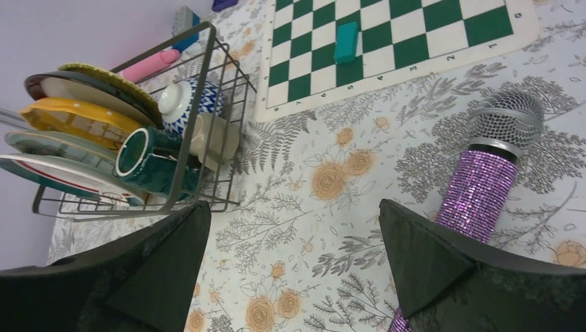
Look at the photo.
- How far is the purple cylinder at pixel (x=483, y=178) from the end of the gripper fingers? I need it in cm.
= 16.3
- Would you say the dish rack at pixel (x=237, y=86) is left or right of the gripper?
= left
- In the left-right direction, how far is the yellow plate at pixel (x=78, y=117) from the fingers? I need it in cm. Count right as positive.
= -31.5
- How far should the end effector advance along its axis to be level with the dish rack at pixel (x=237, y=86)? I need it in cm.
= 30.5
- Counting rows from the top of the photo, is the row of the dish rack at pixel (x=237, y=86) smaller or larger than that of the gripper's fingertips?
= smaller
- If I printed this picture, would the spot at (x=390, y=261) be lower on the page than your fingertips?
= yes
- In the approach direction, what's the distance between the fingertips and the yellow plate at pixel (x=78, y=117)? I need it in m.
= 0.250
